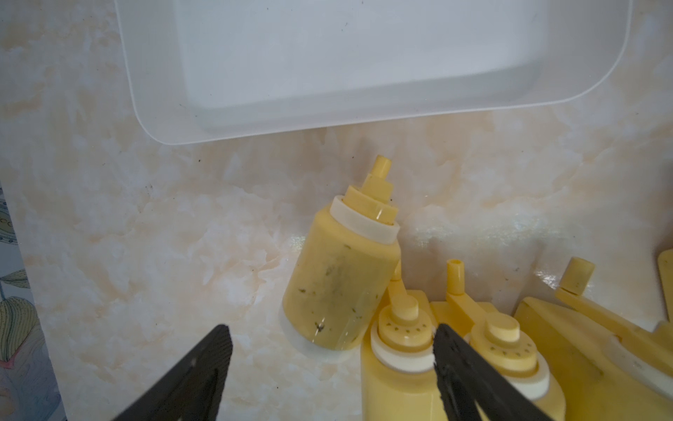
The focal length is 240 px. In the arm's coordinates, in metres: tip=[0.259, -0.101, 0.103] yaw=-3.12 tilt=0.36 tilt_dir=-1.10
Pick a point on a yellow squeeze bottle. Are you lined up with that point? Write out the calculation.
Yellow squeeze bottle: pixel (338, 283)
Where the gripper would land: (336, 326)
Offset right in the image ≈ 0.001 m
Offset up in the image ≈ 0.018 m
Image right, in the arm's axes = (cos(yaw), sin(yaw)) = (cos(-3.12), sin(-3.12)) = (-1.000, -0.022)
Image up, in the arm's axes = (-sin(yaw), cos(yaw)) = (0.022, -1.000)
Move = offset right × image right + offset up × image up = 0.001 × (-1.000, -0.022) + 0.018 × (0.022, -1.000) = (-0.001, -0.018) m
Goal = tip + move = (0.259, -0.101) + (-0.001, -0.018) = (0.258, -0.119) m
Distance to move = √((-0.001)² + (-0.018)²) = 0.018 m
Lined up (within 0.02 m)? 0.018 < 0.02, so yes
